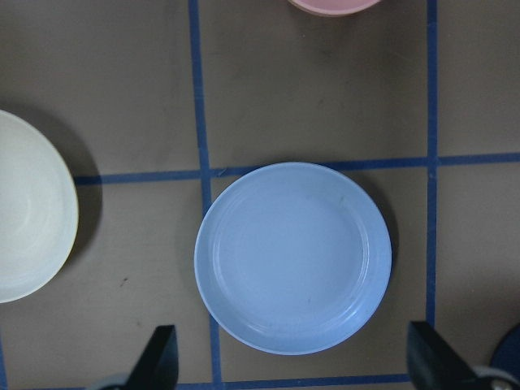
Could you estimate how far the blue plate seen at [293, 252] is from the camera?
~40.6 centimeters

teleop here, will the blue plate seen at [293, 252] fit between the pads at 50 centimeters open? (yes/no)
yes

